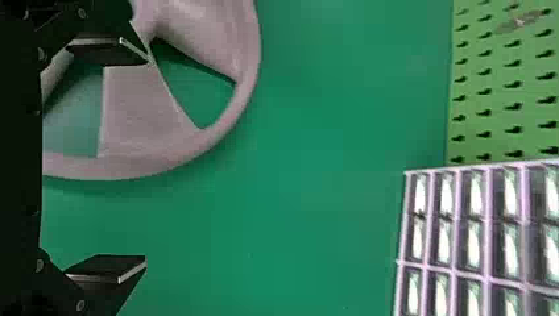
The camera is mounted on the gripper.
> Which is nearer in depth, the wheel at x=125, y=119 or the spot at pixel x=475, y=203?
wheel at x=125, y=119
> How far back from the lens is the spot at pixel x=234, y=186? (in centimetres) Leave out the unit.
32.0
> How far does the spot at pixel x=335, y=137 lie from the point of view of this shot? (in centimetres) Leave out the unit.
42.6
